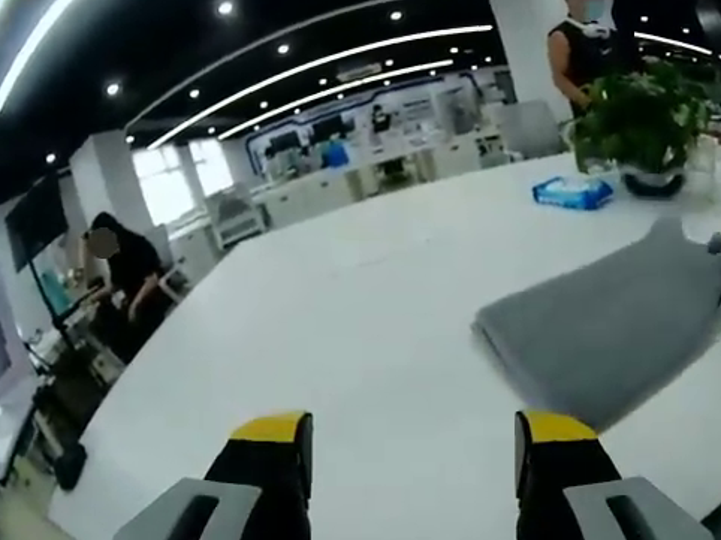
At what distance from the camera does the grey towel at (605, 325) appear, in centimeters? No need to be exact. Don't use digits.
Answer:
Twenty-five centimetres
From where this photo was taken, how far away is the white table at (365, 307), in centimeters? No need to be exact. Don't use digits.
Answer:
Forty-seven centimetres
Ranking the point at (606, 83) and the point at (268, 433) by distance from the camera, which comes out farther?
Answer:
The point at (606, 83)
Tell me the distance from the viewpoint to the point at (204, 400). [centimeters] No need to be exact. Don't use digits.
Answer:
Thirty-eight centimetres
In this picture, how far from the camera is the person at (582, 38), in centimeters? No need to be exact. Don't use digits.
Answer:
Ninety-six centimetres
